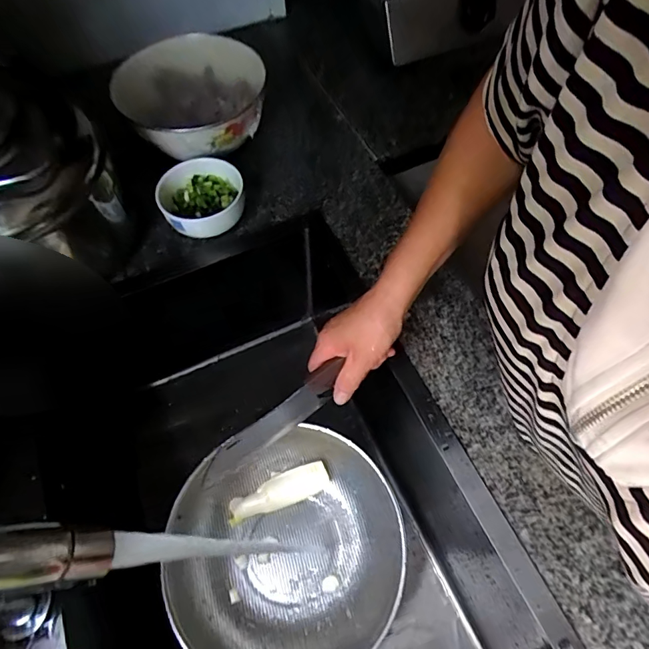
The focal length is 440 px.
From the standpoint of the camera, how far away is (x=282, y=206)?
595mm

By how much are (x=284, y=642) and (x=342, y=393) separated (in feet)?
1.04

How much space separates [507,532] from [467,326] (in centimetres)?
21.0

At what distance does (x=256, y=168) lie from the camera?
0.61 m

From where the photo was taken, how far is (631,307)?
20.0 centimetres

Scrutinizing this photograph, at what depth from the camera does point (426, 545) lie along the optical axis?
579 millimetres

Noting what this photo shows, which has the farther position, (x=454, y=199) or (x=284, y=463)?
(x=284, y=463)

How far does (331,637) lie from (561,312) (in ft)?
1.54

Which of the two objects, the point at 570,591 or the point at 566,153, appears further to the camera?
the point at 570,591

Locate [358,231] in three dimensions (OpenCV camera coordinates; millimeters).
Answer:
(43, -120, 571)

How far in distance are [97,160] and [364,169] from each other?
13.31 inches

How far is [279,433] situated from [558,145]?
1.206ft

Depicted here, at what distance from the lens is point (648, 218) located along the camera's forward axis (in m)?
0.19

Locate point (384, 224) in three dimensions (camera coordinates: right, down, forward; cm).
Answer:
(7.7, -12.9, 57.6)

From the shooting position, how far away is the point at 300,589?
55.9cm

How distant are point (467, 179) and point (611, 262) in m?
0.20

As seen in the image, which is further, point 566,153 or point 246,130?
point 246,130

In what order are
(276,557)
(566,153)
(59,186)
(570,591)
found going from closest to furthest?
(566,153) → (570,591) → (59,186) → (276,557)

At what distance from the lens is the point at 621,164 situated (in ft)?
0.64

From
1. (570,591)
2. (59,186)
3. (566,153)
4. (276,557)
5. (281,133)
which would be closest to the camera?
(566,153)

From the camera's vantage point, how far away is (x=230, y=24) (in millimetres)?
768

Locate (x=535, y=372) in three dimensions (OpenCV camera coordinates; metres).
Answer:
(0.125, 0.029, 0.263)

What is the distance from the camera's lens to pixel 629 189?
19.5cm
